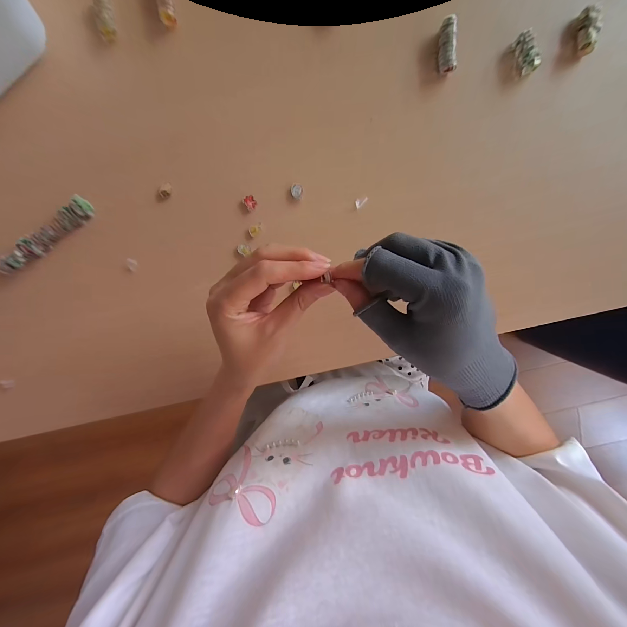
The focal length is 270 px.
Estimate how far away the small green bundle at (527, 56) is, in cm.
26.9
